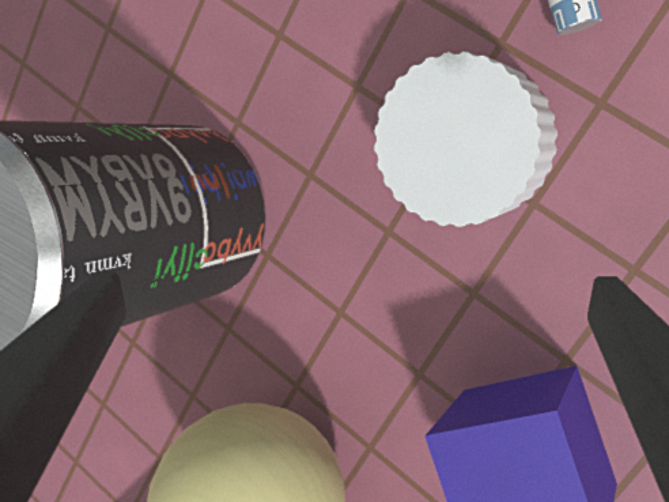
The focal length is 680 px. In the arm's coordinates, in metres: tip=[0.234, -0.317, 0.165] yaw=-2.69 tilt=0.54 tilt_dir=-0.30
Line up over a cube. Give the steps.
Cube: at (525, 470)
Going straight down, the gripper lands at: (509, 221)
Gap right in the picture ≈ 0.018 m
Gap up in the picture ≈ -0.070 m
Picture right, in the arm's axes = (cos(yaw), sin(yaw)) = (cos(-2.69), sin(-2.69)) = (-0.900, -0.436)
Picture up, in the arm's axes = (-sin(yaw), cos(yaw)) = (0.436, -0.900)
Move = gap right × picture right + gap up × picture up = 0.018 × (-0.900, -0.436) + (-0.070) × (0.436, -0.900) = (-0.047, 0.055) m
New position = tip + move = (0.234, -0.317) + (-0.047, 0.055) = (0.187, -0.262) m
Length of the move = √((-0.047)² + 0.055²) = 0.072 m
Lined up before the move (within 0.02 m)? 0.072 ≥ 0.02, so no
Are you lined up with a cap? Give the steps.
Cap: at (464, 139)
Going straight down, the gripper lands at: (509, 221)
Gap right in the picture ≈ -0.008 m
Gap up in the picture ≈ 0.029 m
Picture right, in the arm's axes = (cos(yaw), sin(yaw)) = (cos(-2.69), sin(-2.69)) = (-0.900, -0.436)
Picture up, in the arm's axes = (-sin(yaw), cos(yaw)) = (0.436, -0.900)
Move = gap right × picture right + gap up × picture up = -0.008 × (-0.900, -0.436) + 0.029 × (0.436, -0.900) = (0.020, -0.023) m
New position = tip + move = (0.234, -0.317) + (0.020, -0.023) = (0.254, -0.340) m
Length of the move = √(0.020² + (-0.023)²) = 0.030 m
Lined up (within 0.02 m)? 0.030 ≥ 0.02, so no
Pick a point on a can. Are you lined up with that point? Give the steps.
Can: at (123, 215)
Going straight down, the gripper lands at: (509, 221)
Gap right in the picture ≈ -0.101 m
Gap up in the picture ≈ 0.005 m
Picture right, in the arm's axes = (cos(yaw), sin(yaw)) = (cos(-2.69), sin(-2.69)) = (-0.900, -0.436)
Picture up, in the arm's axes = (-sin(yaw), cos(yaw)) = (0.436, -0.900)
Move = gap right × picture right + gap up × picture up = -0.101 × (-0.900, -0.436) + 0.005 × (0.436, -0.900) = (0.093, 0.040) m
New position = tip + move = (0.234, -0.317) + (0.093, 0.040) = (0.327, -0.277) m
Length of the move = √(0.093² + 0.040²) = 0.101 m
Lined up (within 0.02 m)? 0.101 ≥ 0.02, so no
